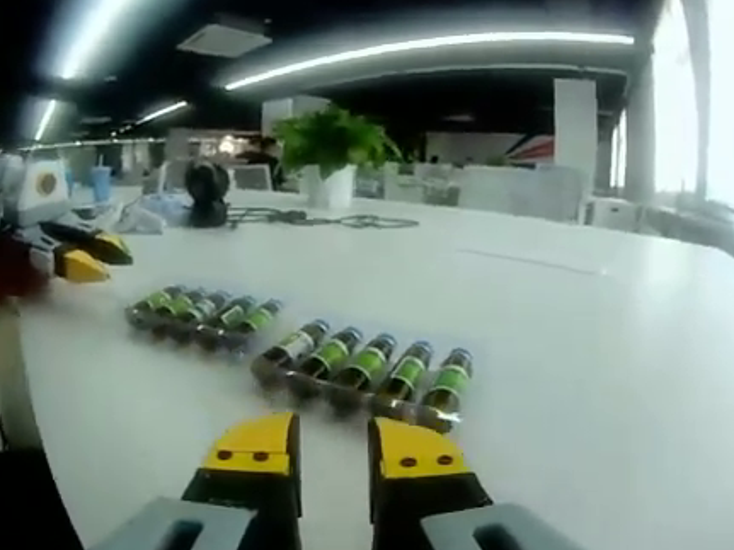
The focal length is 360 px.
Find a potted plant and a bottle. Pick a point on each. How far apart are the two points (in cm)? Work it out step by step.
Potted plant: at (329, 142), depth: about 97.1 cm
Bottle: at (441, 397), depth: about 15.9 cm
Offset across the image: about 36.8 cm
Depth offset = 97.1 - 15.9 = 81.2 cm
Total distance = sqrt(offset across the image^2 + depth offset^2) = sqrt(36.8^2 + 81.2^2) = 89.1 cm
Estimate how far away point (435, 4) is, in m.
3.134
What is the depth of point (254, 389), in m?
0.189
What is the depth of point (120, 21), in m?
3.019
